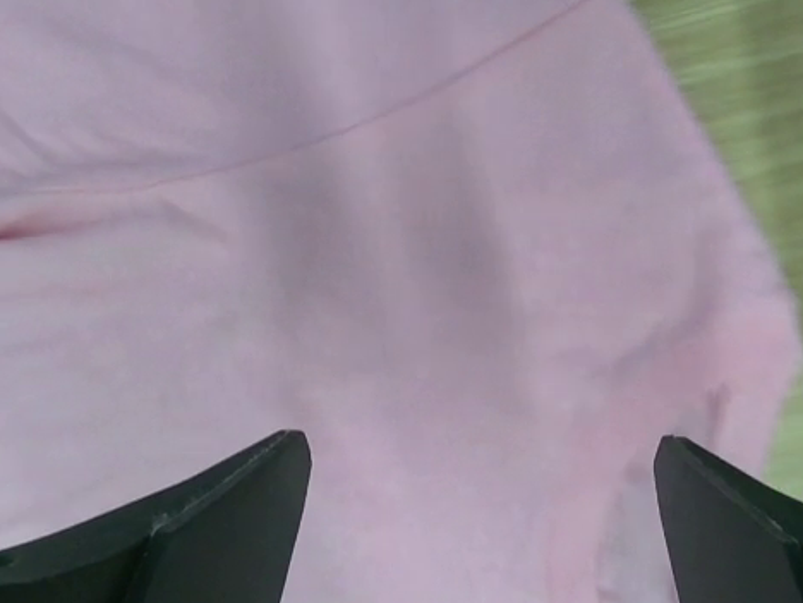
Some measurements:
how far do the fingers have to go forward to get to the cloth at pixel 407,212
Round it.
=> 10 cm
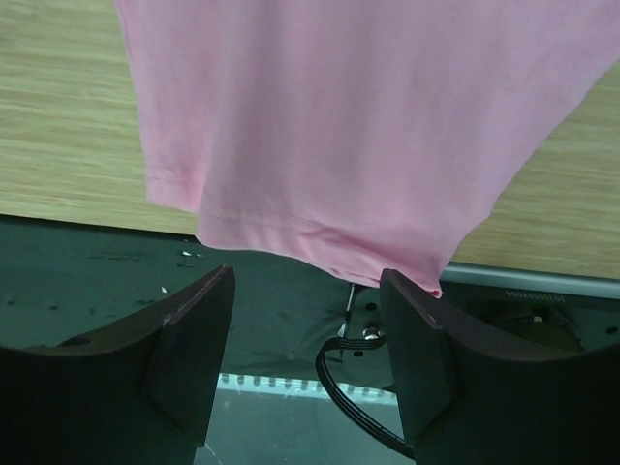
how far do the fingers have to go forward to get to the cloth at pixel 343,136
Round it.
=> 6 cm
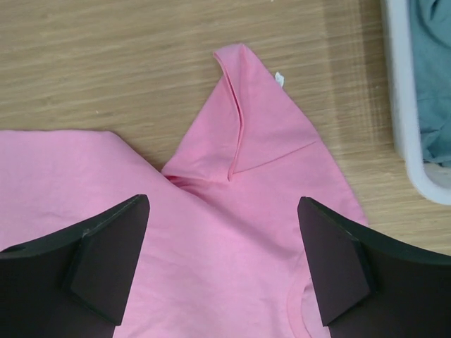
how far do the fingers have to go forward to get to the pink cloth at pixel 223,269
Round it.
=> 5 cm
